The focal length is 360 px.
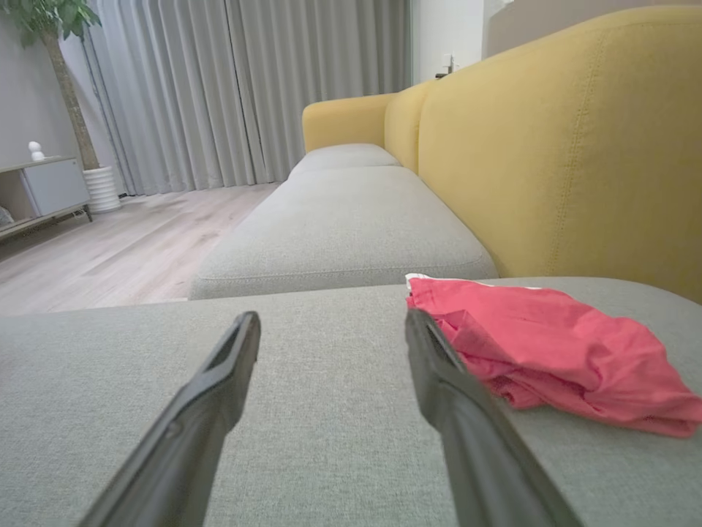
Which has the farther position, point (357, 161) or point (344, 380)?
point (357, 161)

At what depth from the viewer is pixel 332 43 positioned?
3293 millimetres

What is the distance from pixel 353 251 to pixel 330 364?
0.363 meters

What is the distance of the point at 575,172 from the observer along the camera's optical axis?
1.737ft

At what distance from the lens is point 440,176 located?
1.160 meters

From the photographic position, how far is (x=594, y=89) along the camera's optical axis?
49.8 centimetres

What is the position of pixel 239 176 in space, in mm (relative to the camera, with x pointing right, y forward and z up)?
(-1133, 3661, 876)

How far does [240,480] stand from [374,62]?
370.2cm

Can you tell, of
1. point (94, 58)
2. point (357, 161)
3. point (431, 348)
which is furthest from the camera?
point (94, 58)

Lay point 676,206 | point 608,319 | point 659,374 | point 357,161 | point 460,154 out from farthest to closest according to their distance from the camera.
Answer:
point 357,161
point 460,154
point 676,206
point 608,319
point 659,374

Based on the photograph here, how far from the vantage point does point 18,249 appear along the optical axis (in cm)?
211.9

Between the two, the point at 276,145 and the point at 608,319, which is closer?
the point at 608,319

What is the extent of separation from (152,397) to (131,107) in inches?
158.29

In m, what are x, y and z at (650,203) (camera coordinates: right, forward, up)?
(0.420, 0.528, 0.084)

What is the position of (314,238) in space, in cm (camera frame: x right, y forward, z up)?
(-7.0, 68.2, 4.6)

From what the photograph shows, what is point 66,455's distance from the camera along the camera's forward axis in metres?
0.213

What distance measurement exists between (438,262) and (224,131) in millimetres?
3457

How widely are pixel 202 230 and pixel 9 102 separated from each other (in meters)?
1.797

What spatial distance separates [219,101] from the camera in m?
3.421

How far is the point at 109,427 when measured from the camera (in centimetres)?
23.4

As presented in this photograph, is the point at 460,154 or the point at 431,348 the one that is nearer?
the point at 431,348

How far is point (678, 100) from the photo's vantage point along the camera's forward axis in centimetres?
48.3

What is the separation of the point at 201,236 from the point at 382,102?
5.112ft
